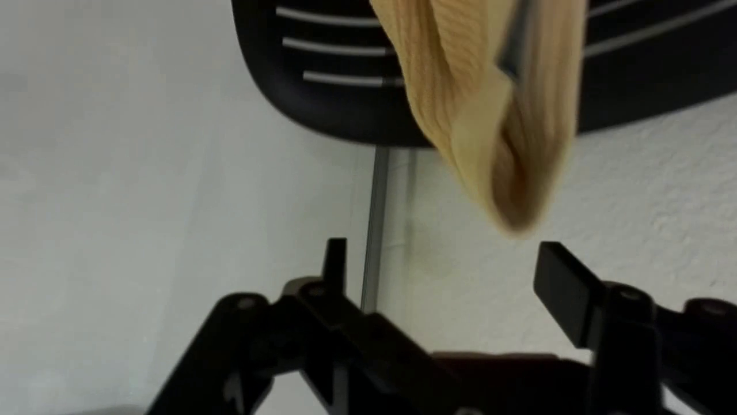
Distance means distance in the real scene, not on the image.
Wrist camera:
The distance from point (546, 280) to point (667, 59) is 219 mm.
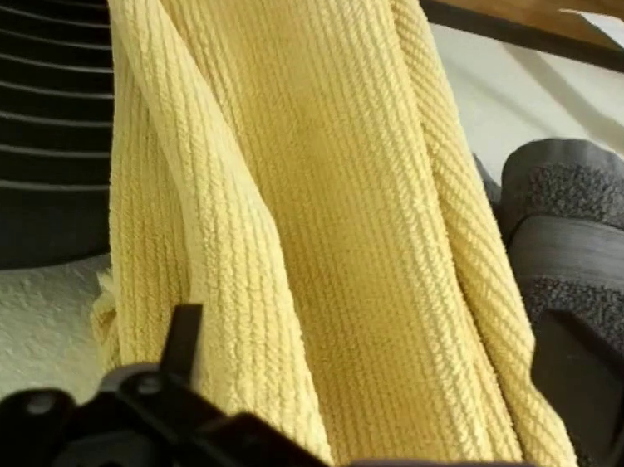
The distance from point (449, 311) to the ribbed mustard-yellow towel at pixel (327, 202) is 82 mm.
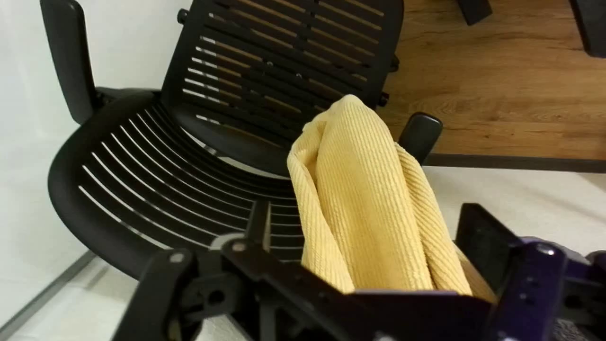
The distance from point (205, 20) to the yellow towel at pixel (369, 189) is 535 mm.
